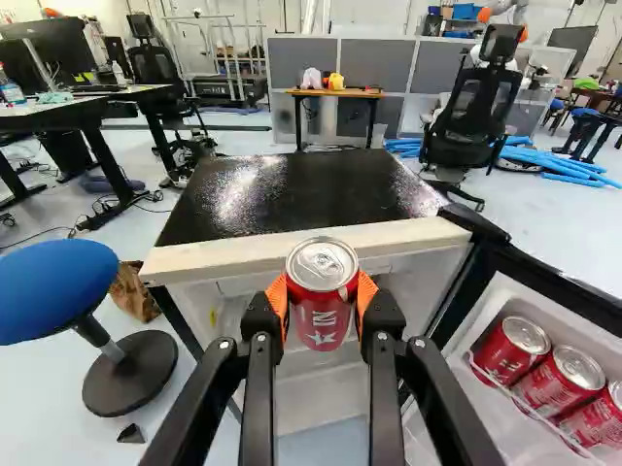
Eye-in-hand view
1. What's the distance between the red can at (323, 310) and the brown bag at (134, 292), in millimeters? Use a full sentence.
distance from the red can at (323, 310) to the brown bag at (134, 292) is roughly 1226 mm
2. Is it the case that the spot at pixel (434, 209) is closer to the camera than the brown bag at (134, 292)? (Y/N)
Y.
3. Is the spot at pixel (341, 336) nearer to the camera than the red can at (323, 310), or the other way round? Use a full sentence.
When the red can at (323, 310) and the spot at pixel (341, 336) are compared by distance to the camera, the closer is the red can at (323, 310).
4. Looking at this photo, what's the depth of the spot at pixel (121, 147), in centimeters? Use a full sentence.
From the lens, the spot at pixel (121, 147) is about 309.9 cm away.
